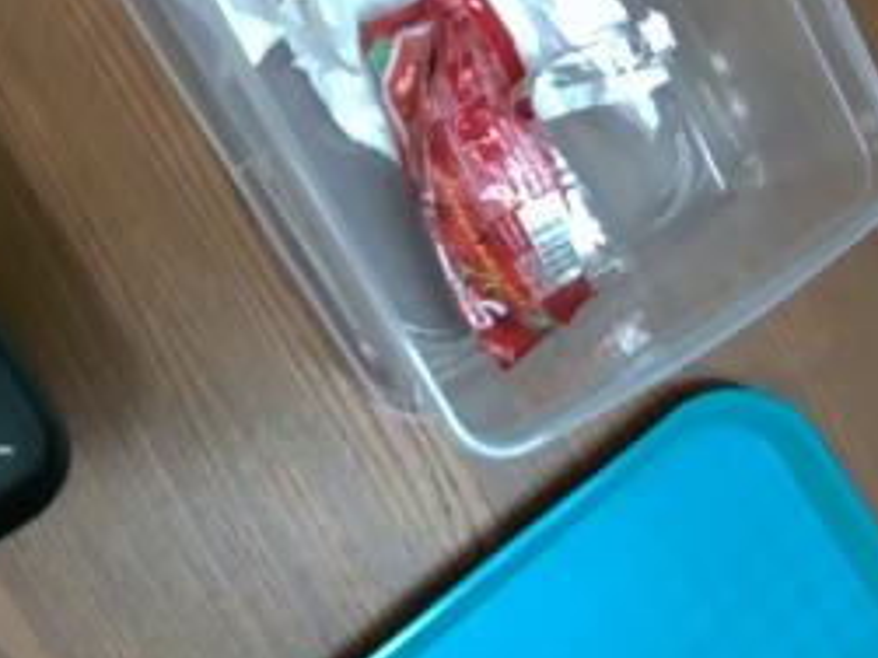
Operator: Could you tell me whether the red wrapper would fit into a gap 3.9 cm wide? (Y/N)
Robot: N
Operator: Guess the length of the red wrapper. No need to be exact.
Robot: Approximately 12 cm
